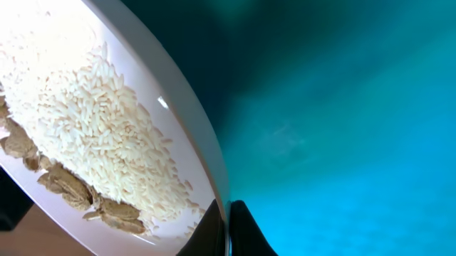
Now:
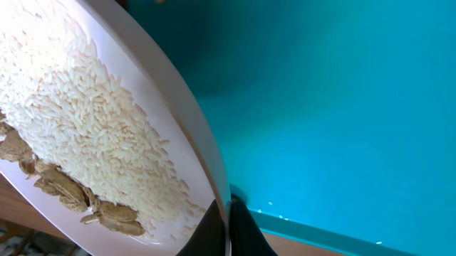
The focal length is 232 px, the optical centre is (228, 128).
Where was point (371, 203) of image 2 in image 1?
[356, 242]
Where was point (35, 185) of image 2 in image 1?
moved
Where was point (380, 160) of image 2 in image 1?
[354, 190]
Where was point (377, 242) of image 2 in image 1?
out of view
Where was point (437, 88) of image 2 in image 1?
[432, 72]
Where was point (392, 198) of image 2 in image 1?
[386, 238]
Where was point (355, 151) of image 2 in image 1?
[313, 179]
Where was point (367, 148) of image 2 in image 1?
[330, 174]
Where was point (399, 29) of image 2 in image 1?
out of view
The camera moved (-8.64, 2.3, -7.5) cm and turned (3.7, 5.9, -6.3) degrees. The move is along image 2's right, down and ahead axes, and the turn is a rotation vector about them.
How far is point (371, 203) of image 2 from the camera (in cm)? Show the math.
Match in image 1: (356, 242)
Lens distortion: small
With the camera's turn undone = (356, 242) rotated by (-3.7, -5.9, 6.3) degrees = (317, 267)
Shift in y = 267 − 203 = 64 px
Pixels from centre = 267 − 128 = 139 px
Depth = (focal length × move down − pixels from centre × move ahead) ÷ shift = (232 × 2.3 − 139 × (-7.5)) ÷ 64 = (533.6 − (-1042.5)) ÷ 64 = 1576.1 ÷ 64 = 24.6 cm
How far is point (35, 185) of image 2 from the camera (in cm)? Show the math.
Match in image 1: it moved, so can't triangulate
Estimated depth ≈ 15.7 cm
